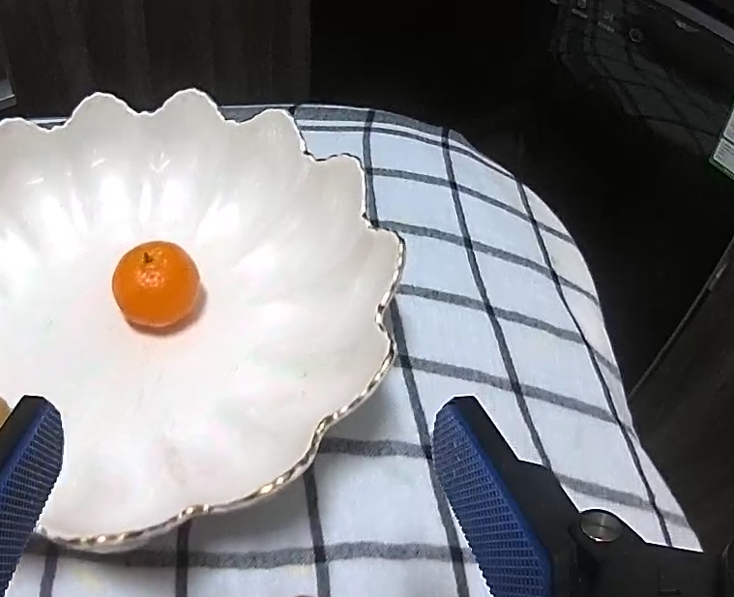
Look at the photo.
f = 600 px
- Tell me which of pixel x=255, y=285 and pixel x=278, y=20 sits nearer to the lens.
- pixel x=255, y=285
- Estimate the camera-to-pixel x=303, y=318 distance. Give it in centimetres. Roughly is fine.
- 31 centimetres
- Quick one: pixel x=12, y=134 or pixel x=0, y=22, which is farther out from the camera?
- pixel x=0, y=22
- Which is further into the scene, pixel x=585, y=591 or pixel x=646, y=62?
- pixel x=646, y=62
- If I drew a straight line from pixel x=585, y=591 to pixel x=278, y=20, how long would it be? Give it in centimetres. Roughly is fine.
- 82 centimetres
